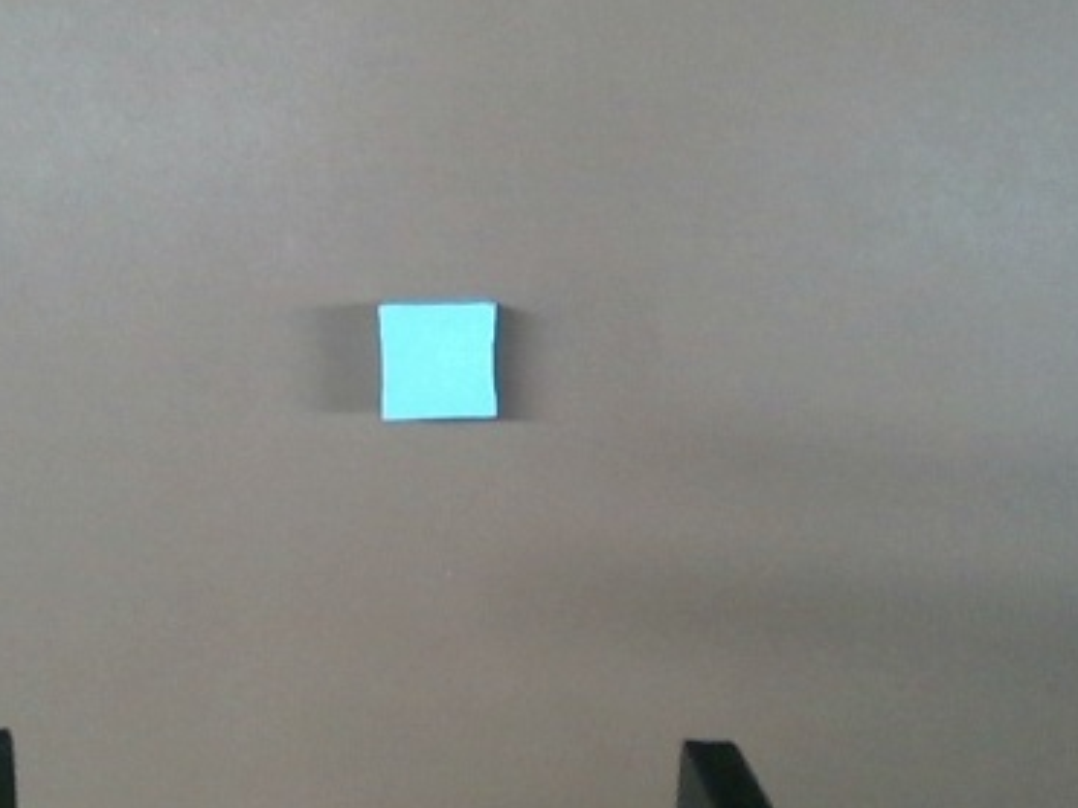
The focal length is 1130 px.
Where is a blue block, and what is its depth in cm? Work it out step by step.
Location: (440, 344)
Edges: (436, 302), (440, 421)
Size in the image = √((440 - 436)² + (421 - 302)²) = 119 px
Physical size ≈ 6.3 cm
Depth = focal length · physical size / size in the image = 1130 · 6.3 / 119 = 59.8 cm
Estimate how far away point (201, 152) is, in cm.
63.6
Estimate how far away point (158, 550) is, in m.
0.659
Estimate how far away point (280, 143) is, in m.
0.635
